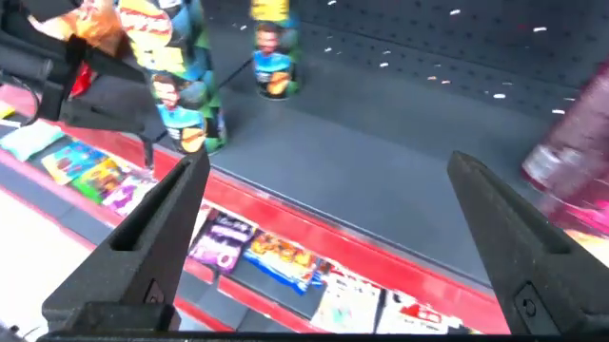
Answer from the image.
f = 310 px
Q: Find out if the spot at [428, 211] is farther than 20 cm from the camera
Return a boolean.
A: True
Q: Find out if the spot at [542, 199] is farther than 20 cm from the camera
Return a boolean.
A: True
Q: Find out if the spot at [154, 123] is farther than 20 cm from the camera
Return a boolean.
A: True
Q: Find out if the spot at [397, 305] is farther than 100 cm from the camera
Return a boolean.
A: False
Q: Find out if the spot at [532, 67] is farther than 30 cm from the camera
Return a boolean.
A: True
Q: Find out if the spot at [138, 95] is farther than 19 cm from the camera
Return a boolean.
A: True
